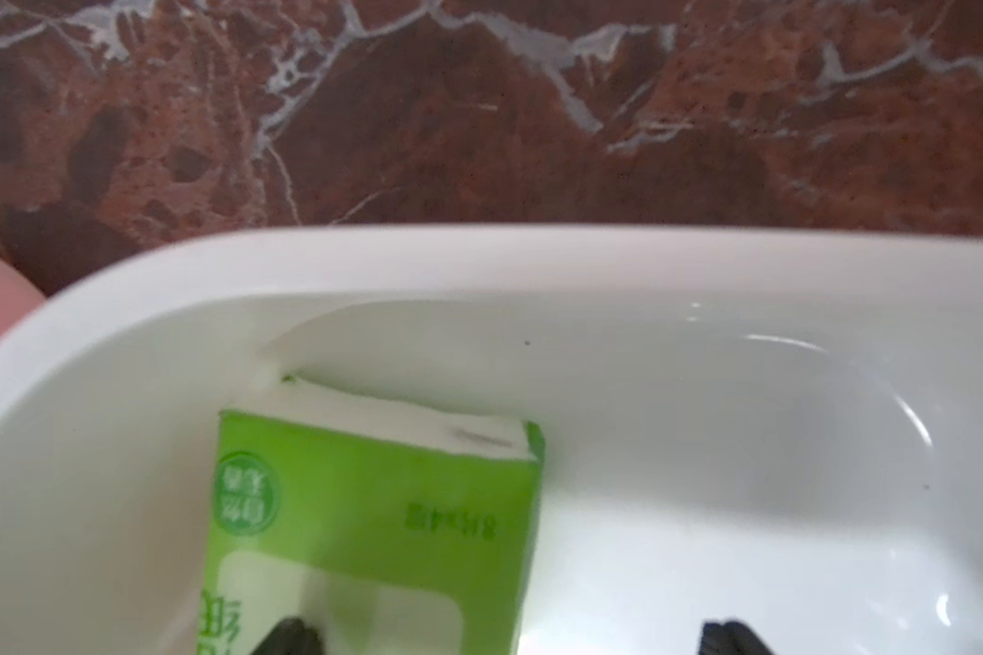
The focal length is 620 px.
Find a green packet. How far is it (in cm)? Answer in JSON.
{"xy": [376, 502], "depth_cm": 9.4}
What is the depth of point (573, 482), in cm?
11.7
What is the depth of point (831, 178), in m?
0.116
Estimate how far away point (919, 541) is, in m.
0.113
